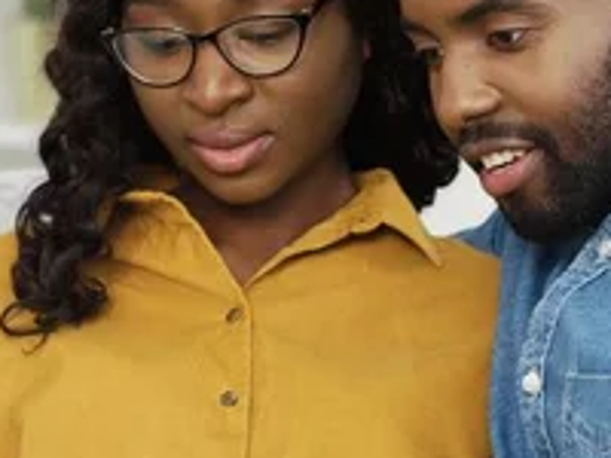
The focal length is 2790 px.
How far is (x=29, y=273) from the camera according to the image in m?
1.86

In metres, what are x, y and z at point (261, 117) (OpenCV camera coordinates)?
(-0.03, -0.07, 1.78)

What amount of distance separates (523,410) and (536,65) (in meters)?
0.22

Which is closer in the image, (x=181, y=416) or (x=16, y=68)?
(x=181, y=416)

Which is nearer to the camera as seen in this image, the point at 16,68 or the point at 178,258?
the point at 178,258

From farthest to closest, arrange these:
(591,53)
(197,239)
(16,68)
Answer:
(16,68)
(197,239)
(591,53)

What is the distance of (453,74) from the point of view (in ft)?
5.19

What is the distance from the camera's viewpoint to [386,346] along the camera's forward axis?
185 centimetres

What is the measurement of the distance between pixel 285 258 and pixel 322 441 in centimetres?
13

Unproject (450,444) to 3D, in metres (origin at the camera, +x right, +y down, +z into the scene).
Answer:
(0.09, 0.14, 1.81)

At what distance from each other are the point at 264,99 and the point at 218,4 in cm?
7

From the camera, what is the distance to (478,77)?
158 cm

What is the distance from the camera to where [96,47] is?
186cm

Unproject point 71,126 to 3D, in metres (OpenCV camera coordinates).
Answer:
(-0.16, -0.07, 1.90)

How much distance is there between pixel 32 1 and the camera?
171 inches

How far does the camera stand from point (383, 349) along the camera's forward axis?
184 centimetres

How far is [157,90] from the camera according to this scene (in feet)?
5.85

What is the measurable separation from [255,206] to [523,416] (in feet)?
1.06

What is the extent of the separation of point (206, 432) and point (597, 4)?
0.42 meters

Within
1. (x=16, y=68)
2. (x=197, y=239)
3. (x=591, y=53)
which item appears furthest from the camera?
(x=16, y=68)

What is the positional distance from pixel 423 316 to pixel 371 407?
89 millimetres

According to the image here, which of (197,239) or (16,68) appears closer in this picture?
(197,239)

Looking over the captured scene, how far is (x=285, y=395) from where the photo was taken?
1.81m
